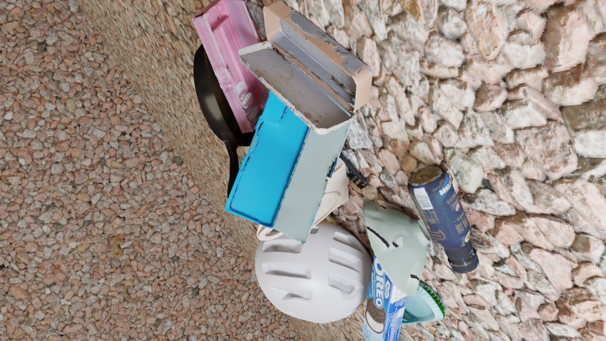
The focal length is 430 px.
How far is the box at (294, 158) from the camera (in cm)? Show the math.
Endpoints: (274, 93), (227, 212)
Physical size ~ 20.8 cm
Apparent size = sqrt((274 - 227)**2 + (212 - 93)**2) = 128 px
Depth = focal length * physical size / apparent size = 430 * 20.8 / 128 = 69.9 cm
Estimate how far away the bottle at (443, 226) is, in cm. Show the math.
Endpoints: (421, 167), (469, 272)
Physical size ~ 16.0 cm
Apparent size = sqrt((469 - 421)**2 + (272 - 167)**2) = 115 px
Depth = focal length * physical size / apparent size = 430 * 16.0 / 115 = 59.8 cm
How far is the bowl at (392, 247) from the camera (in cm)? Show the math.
Endpoints: (367, 200), (413, 294)
Physical size ~ 17.3 cm
Apparent size = sqrt((413 - 367)**2 + (294 - 200)**2) = 105 px
Depth = focal length * physical size / apparent size = 430 * 17.3 / 105 = 70.8 cm
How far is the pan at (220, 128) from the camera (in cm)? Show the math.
Endpoints: (198, 47), (237, 173)
Physical size ~ 25.4 cm
Apparent size = sqrt((237 - 198)**2 + (173 - 47)**2) = 132 px
Depth = focal length * physical size / apparent size = 430 * 25.4 / 132 = 82.7 cm
